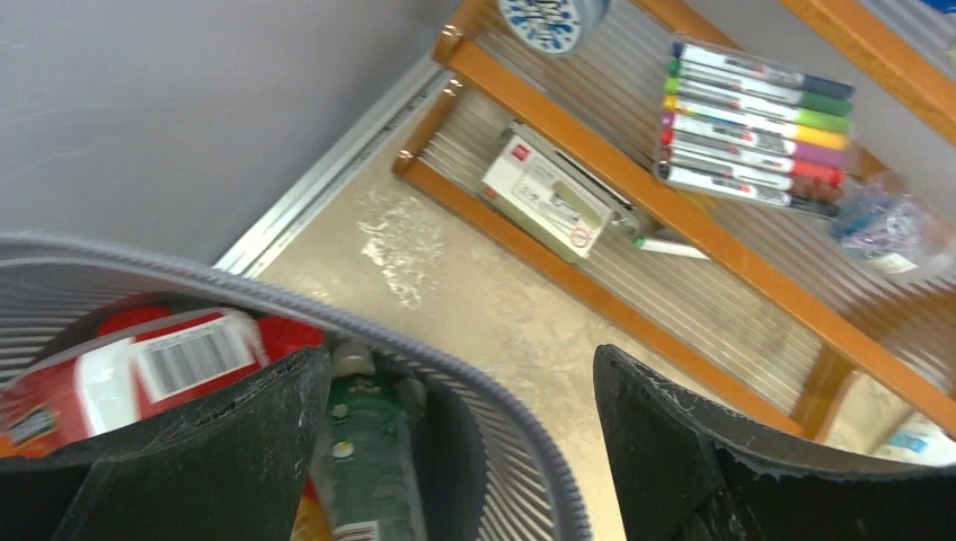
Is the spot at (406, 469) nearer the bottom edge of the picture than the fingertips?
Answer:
Yes.
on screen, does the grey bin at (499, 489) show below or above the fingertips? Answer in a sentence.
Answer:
The grey bin at (499, 489) appears below the fingertips in the shot.
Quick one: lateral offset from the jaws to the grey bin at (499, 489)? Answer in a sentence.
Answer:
Taken left-right from the claw, the grey bin is located 0.014 meters to the right.
